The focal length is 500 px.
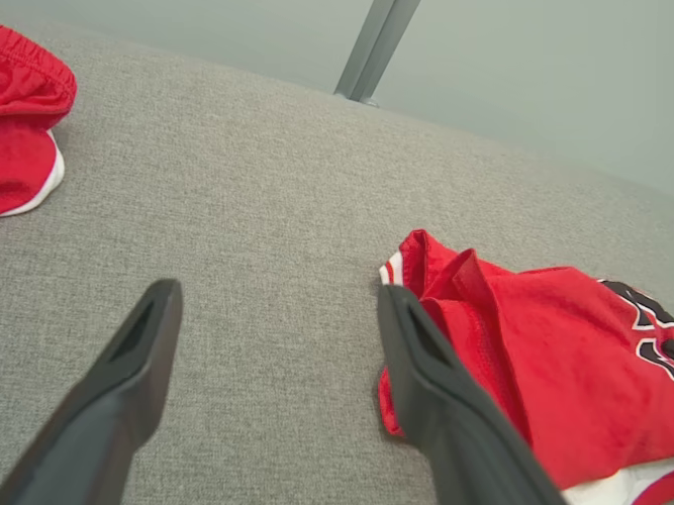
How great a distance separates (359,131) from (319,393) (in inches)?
10.15

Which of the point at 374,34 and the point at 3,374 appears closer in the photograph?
the point at 3,374

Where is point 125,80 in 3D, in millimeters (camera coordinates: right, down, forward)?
(-149, -123, 335)

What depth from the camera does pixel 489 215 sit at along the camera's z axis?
1.319 feet

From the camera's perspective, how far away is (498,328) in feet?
0.858

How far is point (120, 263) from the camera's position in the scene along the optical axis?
0.224 meters

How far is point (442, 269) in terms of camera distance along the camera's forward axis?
291 millimetres

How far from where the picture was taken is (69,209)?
0.231 metres

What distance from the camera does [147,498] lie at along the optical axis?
16.8cm

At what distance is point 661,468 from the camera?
27.2 cm

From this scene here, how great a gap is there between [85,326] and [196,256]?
0.068m

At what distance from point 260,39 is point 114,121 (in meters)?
0.480

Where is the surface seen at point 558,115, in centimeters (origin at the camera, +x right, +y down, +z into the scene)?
(36.7, -23.0, 89.1)

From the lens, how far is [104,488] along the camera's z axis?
64mm

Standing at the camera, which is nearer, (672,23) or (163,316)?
(163,316)

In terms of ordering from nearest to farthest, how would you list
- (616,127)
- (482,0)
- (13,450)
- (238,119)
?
(13,450), (238,119), (482,0), (616,127)

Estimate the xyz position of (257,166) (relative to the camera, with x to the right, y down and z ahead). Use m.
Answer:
(-0.053, -0.057, 0.321)

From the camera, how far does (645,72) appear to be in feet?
2.823

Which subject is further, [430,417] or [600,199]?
[600,199]

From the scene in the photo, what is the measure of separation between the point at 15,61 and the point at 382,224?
0.747 ft

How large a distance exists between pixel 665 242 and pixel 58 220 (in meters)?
0.541

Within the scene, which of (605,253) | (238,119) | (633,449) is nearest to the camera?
(633,449)

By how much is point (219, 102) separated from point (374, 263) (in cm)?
17.2
